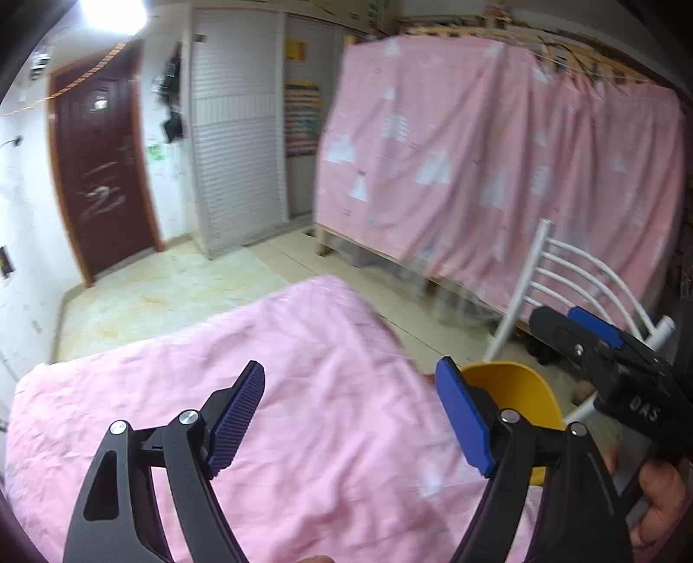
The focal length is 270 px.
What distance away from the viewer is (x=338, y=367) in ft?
0.794

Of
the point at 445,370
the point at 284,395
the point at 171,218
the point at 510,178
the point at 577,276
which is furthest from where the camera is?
the point at 171,218

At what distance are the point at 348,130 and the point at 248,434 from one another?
5.277 feet

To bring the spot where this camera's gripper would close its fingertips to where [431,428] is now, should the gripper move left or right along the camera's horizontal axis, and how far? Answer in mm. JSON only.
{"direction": "right", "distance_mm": 66}

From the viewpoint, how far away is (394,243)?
4.650 ft

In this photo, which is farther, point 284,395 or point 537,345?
point 537,345

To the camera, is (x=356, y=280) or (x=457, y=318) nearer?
(x=457, y=318)

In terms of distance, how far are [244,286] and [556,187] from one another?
5.934 feet

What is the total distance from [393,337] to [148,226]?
2.501m

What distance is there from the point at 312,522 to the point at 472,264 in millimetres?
1243

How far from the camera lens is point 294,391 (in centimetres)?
22.3

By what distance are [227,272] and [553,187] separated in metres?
1.991

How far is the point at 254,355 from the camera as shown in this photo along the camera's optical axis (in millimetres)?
252

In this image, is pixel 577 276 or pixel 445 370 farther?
pixel 577 276

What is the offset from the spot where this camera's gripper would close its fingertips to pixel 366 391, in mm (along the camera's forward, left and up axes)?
(94, -16, -50)

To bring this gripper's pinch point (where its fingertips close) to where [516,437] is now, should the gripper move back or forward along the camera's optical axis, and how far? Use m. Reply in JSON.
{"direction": "back", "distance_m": 0.072}

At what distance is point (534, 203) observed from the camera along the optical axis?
93.4 centimetres

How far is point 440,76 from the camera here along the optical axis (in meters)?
0.931

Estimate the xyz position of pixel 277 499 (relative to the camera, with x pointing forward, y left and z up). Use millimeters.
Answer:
(143, 50, -146)

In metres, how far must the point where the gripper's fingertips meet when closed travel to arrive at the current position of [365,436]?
0.097

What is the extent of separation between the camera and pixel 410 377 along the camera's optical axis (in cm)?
23.1

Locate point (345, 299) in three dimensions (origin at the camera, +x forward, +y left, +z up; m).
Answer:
(0.327, 0.003, -0.005)

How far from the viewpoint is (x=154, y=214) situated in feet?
5.946

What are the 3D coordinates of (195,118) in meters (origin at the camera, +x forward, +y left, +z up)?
(1.245, 1.003, 1.164)

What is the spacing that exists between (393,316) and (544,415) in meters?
1.115

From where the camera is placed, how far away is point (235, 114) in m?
1.433

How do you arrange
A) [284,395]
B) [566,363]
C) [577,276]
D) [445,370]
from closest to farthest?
[445,370]
[284,395]
[577,276]
[566,363]
